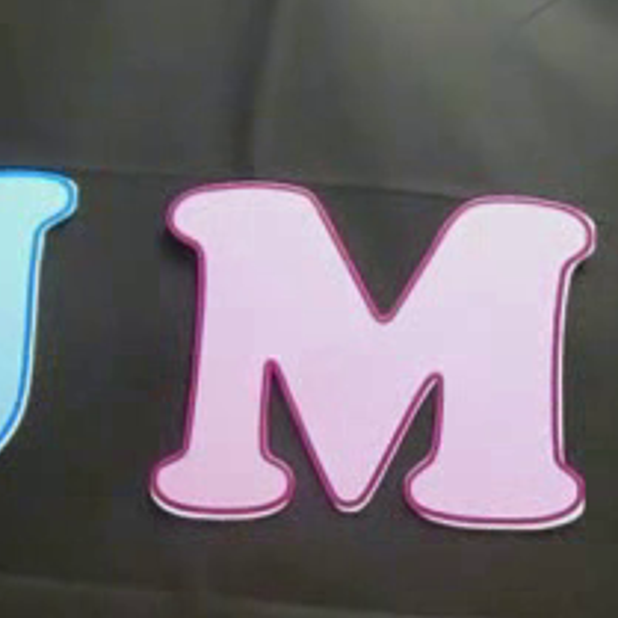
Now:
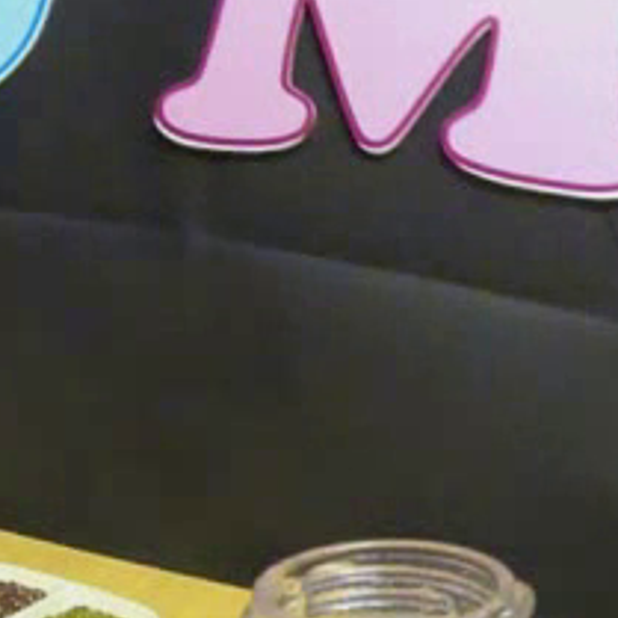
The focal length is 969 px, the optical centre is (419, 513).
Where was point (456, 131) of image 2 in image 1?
[417, 485]
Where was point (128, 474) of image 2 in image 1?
out of view
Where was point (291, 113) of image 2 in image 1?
[273, 482]
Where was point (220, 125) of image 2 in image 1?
[211, 497]
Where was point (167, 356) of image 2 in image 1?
out of view
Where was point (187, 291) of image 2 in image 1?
out of view
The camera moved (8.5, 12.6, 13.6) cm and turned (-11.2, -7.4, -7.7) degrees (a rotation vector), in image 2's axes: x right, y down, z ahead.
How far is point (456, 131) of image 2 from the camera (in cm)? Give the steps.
Same point in image 1: (417, 485)
Lens distortion: too large to triangulate
Depth by eye ≈ 62.1 cm
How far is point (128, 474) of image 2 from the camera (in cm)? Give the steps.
Same point in image 1: out of view, so can't triangulate
Depth by eye ≈ 71.1 cm
